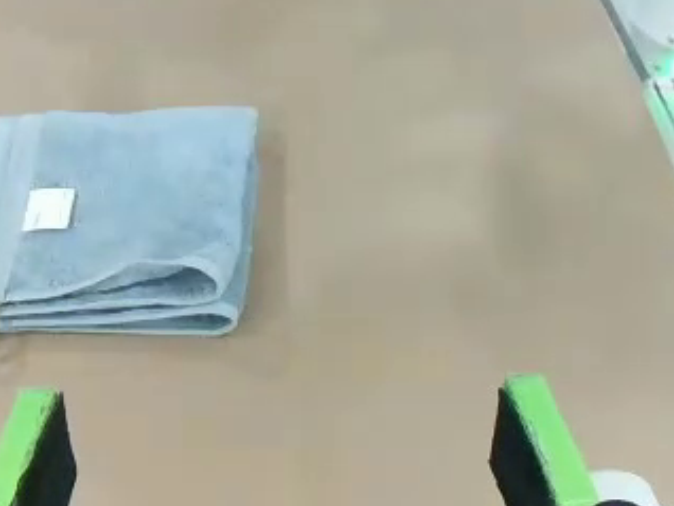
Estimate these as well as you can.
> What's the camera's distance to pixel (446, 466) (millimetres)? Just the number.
408
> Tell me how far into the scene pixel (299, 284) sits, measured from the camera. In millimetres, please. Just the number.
472
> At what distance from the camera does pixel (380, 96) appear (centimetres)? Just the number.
57.8
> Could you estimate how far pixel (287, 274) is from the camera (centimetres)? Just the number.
47.5
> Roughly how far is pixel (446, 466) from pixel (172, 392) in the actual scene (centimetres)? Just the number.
15.7
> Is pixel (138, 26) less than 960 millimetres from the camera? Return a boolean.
True
